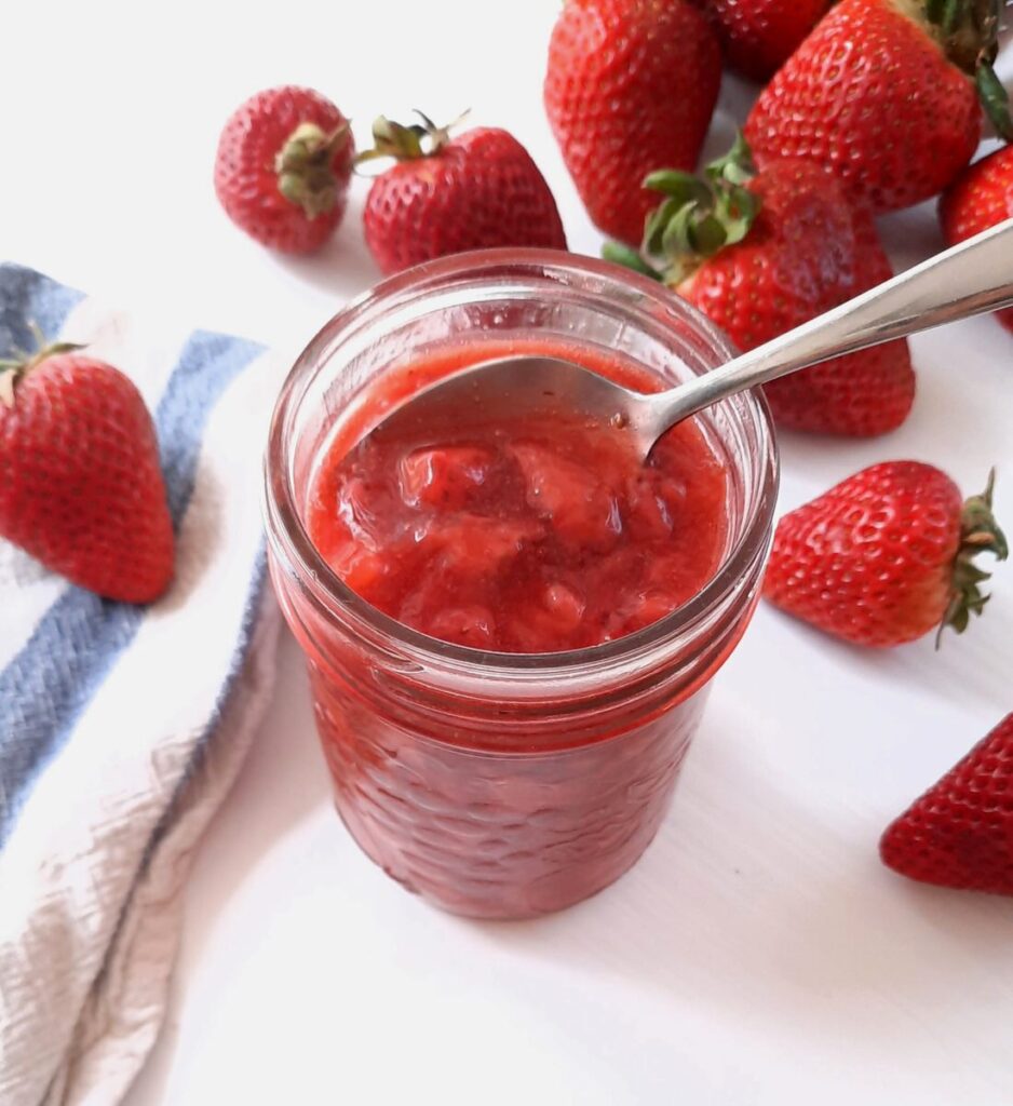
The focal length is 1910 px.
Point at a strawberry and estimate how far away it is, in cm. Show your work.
Pixel: (780, 279)
Endpoints: (670, 171), (900, 422)
Size in pixels = √((900 - 670)² + (422 - 171)²) = 340 px
Physical size ≈ 6.1 cm
Depth = focal length × physical size / size in pixels = 1910 × 6.1 / 340 = 34.3 cm
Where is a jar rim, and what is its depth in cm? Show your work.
Pixel: (462, 655)
Endpoints: (268, 452), (777, 496)
Size in pixels = √((777 - 268)² + (496 - 452)²) = 511 px
Physical size ≈ 6.8 cm
Depth = focal length × physical size / size in pixels = 1910 × 6.8 / 511 = 25.4 cm
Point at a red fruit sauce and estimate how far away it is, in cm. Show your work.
Pixel: (519, 517)
Endpoints: (311, 504), (726, 531)
Size in pixels = √((726 - 311)² + (531 - 504)²) = 416 px
Physical size ≈ 5.8 cm
Depth = focal length × physical size / size in pixels = 1910 × 5.8 / 416 = 26.6 cm
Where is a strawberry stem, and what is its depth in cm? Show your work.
Pixel: (693, 217)
Endpoints: (636, 270), (752, 163)
Size in pixels = √((752 - 636)² + (270 - 163)²) = 158 px
Physical size ≈ 2.8 cm
Depth = focal length × physical size / size in pixels = 1910 × 2.8 / 158 = 33.8 cm
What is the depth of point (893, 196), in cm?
37.0
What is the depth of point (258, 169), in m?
0.365
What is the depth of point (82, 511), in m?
0.317
